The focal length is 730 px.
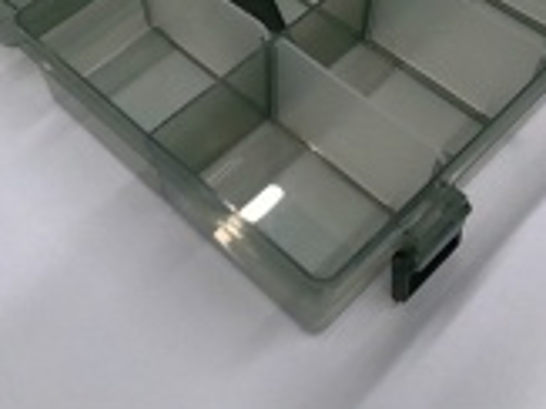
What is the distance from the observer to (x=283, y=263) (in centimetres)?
17.9

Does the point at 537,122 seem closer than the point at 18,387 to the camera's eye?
No

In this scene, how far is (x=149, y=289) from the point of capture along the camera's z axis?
0.715ft

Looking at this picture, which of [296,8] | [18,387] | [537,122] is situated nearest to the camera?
[18,387]

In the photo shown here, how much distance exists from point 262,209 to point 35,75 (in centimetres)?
10.0

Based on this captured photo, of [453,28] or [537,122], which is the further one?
[537,122]

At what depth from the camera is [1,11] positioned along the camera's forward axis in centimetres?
25.3

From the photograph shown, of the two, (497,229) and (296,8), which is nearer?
(497,229)

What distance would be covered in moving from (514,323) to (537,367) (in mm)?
13

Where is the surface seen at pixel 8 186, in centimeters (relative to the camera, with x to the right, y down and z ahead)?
(-8.7, -0.6, 23.6)

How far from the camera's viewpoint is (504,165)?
238 millimetres

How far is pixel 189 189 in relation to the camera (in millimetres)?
192

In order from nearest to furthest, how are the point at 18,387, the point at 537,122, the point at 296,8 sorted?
the point at 18,387
the point at 537,122
the point at 296,8

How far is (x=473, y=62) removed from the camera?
22.9 centimetres

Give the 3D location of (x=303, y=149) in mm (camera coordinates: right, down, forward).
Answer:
(10, -18, 239)

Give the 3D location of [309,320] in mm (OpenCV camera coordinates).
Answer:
(10, 32, 207)

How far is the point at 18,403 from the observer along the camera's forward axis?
201 mm

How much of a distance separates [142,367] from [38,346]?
3.1 centimetres

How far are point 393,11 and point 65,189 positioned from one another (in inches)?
4.83

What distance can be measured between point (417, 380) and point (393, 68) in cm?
10.9

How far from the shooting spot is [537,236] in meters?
0.225

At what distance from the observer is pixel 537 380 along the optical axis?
0.203m

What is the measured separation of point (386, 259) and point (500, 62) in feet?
0.239
